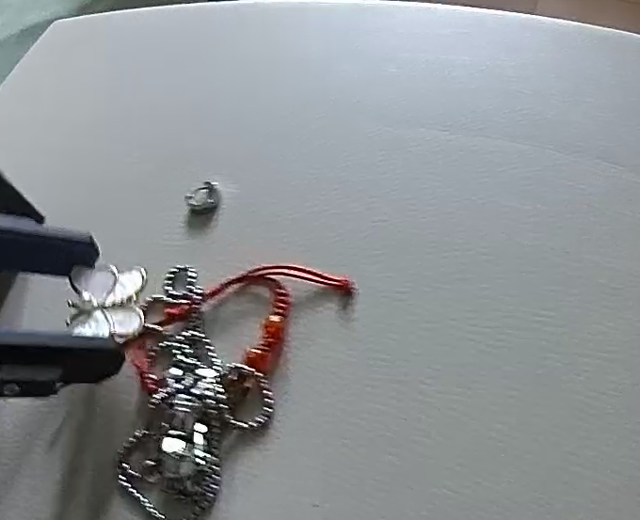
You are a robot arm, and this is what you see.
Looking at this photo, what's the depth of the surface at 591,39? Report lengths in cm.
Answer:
21.7cm.
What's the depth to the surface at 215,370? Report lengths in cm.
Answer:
17.6cm.
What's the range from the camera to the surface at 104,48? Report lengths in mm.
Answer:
305mm.
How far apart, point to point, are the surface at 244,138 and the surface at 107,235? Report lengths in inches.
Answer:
2.6in.
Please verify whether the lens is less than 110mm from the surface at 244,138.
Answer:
No.
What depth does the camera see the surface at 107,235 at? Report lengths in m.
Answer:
0.224m.
